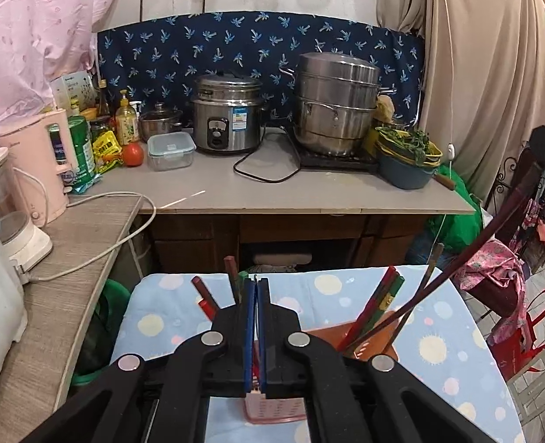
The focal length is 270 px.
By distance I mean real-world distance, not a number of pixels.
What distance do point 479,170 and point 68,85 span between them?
6.361 feet

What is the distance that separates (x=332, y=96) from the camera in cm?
72.5

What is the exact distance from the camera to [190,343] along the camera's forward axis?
2.91 inches

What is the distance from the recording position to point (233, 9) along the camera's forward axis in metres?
0.882

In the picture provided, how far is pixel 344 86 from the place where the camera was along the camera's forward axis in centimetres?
70.1

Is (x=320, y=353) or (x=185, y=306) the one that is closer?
(x=320, y=353)

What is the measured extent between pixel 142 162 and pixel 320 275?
669 millimetres

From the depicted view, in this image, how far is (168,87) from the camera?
988 mm

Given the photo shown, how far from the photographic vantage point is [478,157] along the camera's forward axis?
42.75 inches

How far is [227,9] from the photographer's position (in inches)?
34.59

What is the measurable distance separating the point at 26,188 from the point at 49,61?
1.783ft

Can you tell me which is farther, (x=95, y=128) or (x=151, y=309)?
(x=95, y=128)

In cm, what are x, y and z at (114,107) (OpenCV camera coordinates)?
(-61.5, -44.8, 85.6)

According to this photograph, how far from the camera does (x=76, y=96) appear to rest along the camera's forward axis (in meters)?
0.746

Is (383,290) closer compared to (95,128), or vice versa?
(383,290)

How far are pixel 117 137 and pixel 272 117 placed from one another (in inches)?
26.36

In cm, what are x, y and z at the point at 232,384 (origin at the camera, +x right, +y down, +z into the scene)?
(-1.1, 4.6, 6.6)

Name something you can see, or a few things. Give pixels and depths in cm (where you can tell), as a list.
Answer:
- counter (299,194): 72.3 cm
- pink kettle (40,162): 42.1 cm
- held dark chopstick (488,237)
- steel steamer pot (336,103): 73.5 cm
- blender (6,212)
- blue spotted tablecloth (447,333): 40.4 cm
